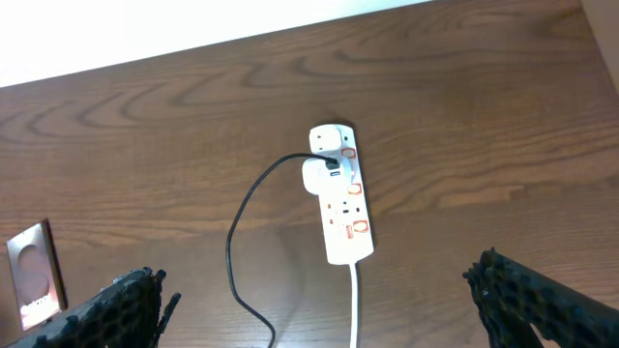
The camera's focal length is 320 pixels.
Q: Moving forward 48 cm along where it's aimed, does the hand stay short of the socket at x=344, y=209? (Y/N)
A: N
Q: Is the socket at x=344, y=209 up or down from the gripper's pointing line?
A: down
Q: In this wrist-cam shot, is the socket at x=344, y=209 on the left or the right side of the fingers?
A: right
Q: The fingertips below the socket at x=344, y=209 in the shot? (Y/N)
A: Y
